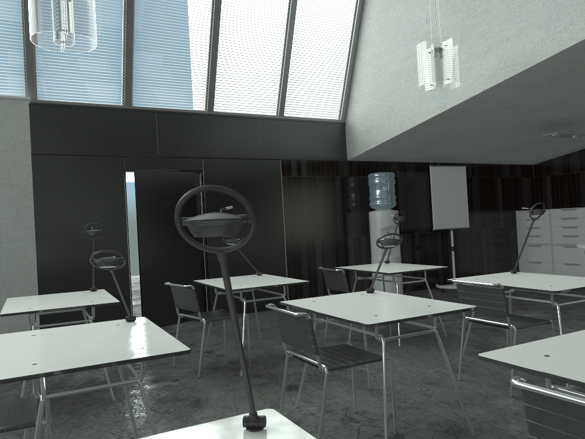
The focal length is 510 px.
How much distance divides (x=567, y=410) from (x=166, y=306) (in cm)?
512

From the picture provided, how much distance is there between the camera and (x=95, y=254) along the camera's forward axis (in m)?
2.14

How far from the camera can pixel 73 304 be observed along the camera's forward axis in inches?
132

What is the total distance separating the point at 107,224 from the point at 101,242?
0.67ft

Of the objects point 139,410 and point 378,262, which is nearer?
point 139,410

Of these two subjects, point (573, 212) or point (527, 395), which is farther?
point (573, 212)

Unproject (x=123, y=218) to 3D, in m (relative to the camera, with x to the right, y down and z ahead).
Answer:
(-1.93, -0.02, 5.79)

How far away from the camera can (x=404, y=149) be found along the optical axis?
701 centimetres

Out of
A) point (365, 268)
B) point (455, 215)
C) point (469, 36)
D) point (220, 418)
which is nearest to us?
point (220, 418)

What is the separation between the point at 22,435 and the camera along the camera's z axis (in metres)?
2.88

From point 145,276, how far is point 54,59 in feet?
8.34

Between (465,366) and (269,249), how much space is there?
3.34 m

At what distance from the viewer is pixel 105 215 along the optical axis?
18.7 feet

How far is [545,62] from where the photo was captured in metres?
4.58

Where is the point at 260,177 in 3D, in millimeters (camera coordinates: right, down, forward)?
(-422, -548, 6616)

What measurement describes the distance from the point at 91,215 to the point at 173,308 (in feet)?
4.64

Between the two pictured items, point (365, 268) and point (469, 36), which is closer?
point (365, 268)

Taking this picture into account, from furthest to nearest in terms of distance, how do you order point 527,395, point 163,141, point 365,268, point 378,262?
point 378,262 > point 163,141 > point 365,268 > point 527,395

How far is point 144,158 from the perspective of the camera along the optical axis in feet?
19.5

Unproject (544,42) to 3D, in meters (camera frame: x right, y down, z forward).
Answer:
(2.25, -1.58, 4.52)

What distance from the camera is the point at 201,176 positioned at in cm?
627

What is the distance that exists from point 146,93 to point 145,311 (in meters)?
2.53

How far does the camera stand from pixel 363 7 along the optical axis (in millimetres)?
6875
